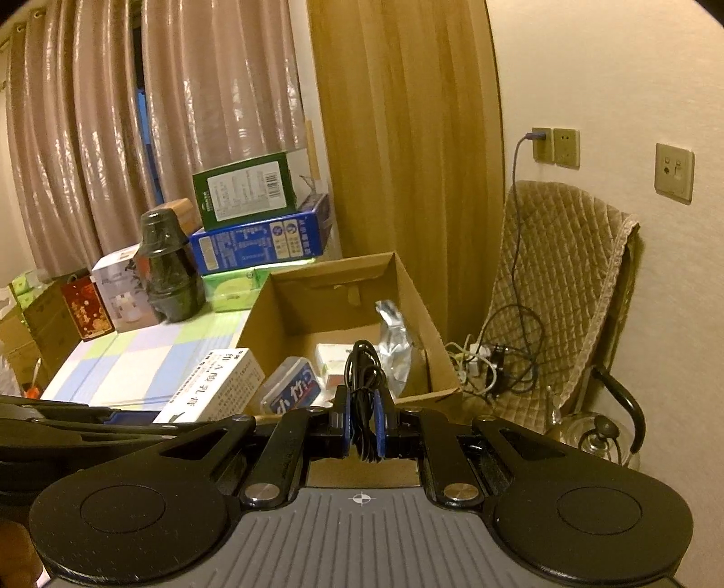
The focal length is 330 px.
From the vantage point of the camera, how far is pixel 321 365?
1.372 ft

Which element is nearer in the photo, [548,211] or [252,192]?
[252,192]

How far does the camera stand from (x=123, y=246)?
1432mm

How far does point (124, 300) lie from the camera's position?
25.59 inches

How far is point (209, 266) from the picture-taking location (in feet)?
2.146

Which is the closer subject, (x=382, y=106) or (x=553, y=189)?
(x=553, y=189)

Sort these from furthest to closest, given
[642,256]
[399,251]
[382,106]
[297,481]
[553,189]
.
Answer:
[399,251], [382,106], [553,189], [642,256], [297,481]

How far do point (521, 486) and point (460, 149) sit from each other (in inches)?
35.70

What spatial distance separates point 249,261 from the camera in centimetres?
64.9

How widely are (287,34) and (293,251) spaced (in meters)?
1.273

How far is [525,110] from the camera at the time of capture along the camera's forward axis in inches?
26.07

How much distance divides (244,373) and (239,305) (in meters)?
0.531

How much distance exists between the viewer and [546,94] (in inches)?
22.35

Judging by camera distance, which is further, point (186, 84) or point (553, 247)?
point (186, 84)

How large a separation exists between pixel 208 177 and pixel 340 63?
1.367 ft

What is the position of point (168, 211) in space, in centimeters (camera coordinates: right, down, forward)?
(-39.5, -20.8, 59.5)

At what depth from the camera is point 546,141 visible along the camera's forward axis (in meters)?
0.630

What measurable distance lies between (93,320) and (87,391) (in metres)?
0.236

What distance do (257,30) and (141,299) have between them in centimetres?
137.0

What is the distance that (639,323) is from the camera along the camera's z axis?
49.1cm

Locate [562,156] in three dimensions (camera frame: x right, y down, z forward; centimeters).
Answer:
(44.6, -34.7, 59.5)

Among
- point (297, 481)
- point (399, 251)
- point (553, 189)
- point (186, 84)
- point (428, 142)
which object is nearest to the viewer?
point (297, 481)

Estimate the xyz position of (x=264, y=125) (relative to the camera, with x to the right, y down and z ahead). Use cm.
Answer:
(-43.7, -85.6, 133.5)
